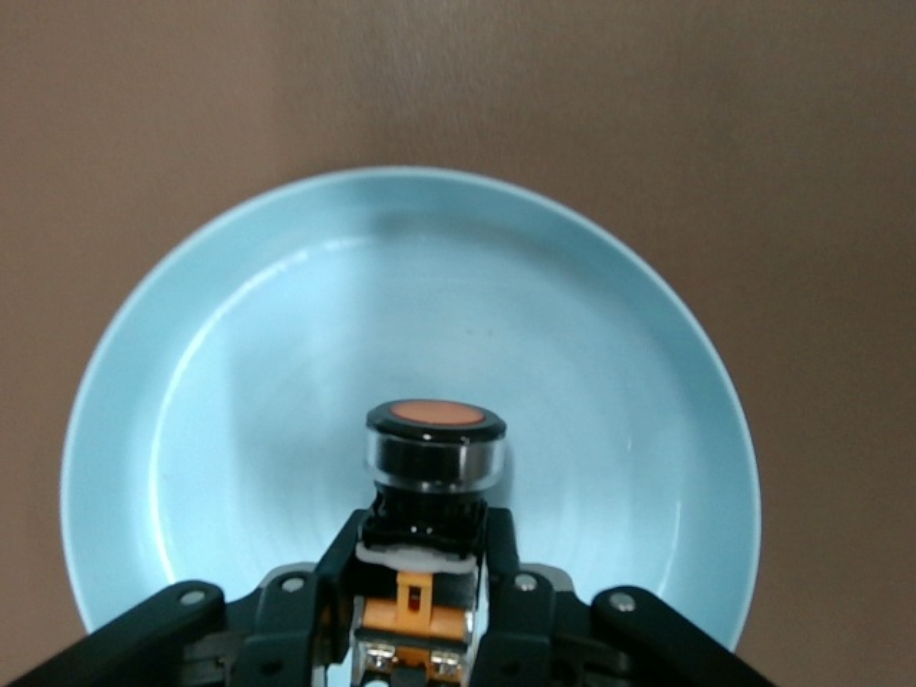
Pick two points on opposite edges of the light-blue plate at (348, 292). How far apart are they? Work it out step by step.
Real span ≈ 17.2 cm
Edges: (79, 393), (740, 411)
Span in the image = √((740 − 79)² + (411 − 393)²) = 661 px
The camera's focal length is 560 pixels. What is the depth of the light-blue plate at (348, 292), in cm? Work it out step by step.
Depth = focal length × real span ÷ span in the image = 560 × 17.2 ÷ 661 = 14.6 cm
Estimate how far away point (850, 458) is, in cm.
15.7
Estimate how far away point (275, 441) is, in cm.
15.9
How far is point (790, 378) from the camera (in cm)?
15.6
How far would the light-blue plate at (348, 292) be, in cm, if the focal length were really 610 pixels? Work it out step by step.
Depth = focal length × real span ÷ span in the image = 610 × 17.2 ÷ 661 = 15.9 cm
